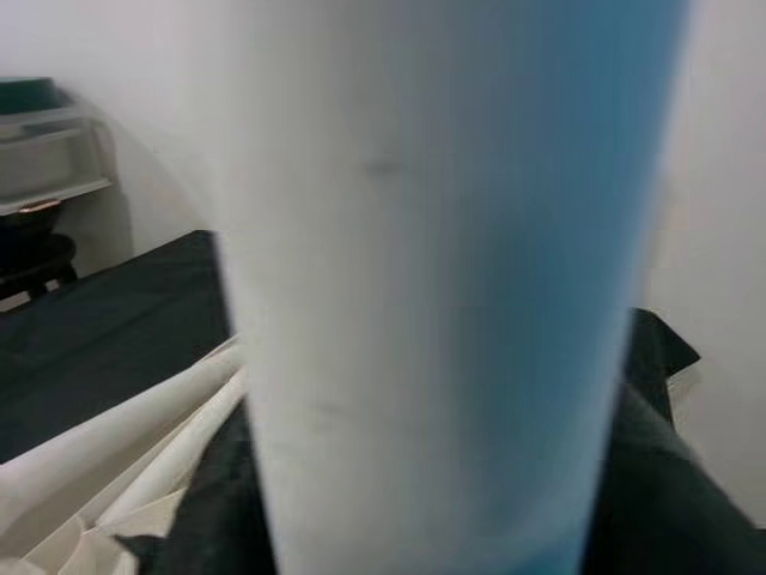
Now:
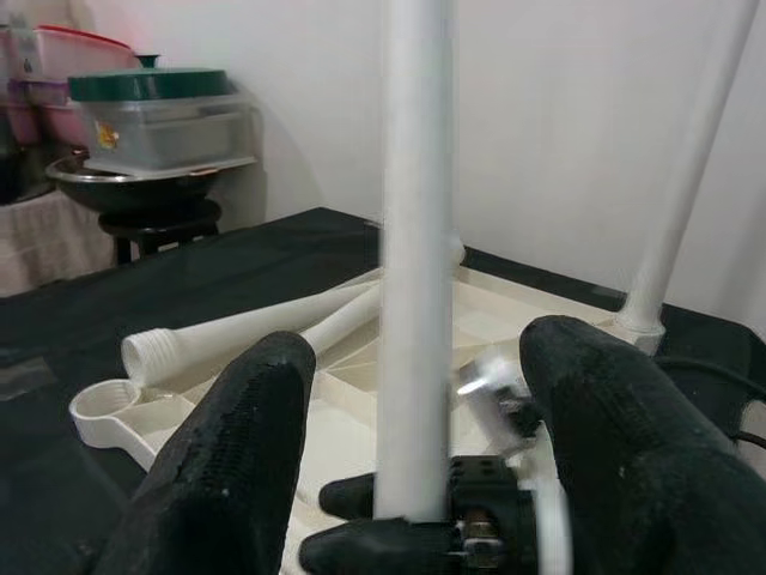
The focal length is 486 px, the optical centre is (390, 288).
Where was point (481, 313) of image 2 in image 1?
hidden
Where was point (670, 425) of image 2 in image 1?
on the gripper
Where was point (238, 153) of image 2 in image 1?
[85, 177]
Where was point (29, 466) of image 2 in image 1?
out of view
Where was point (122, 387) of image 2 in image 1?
out of view
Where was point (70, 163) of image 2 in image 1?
out of view
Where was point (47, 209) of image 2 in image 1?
out of view
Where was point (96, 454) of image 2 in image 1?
out of view
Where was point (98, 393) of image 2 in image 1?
out of view
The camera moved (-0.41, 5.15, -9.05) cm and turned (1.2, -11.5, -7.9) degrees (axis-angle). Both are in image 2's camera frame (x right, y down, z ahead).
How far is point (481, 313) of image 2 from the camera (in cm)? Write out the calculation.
Same point in image 1: hidden, so can't triangulate
Depth by eye ≈ 67.9 cm
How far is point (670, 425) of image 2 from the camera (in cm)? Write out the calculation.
Same point in image 1: it moves with the camera, so can't triangulate
Depth by eye ≈ 6.2 cm
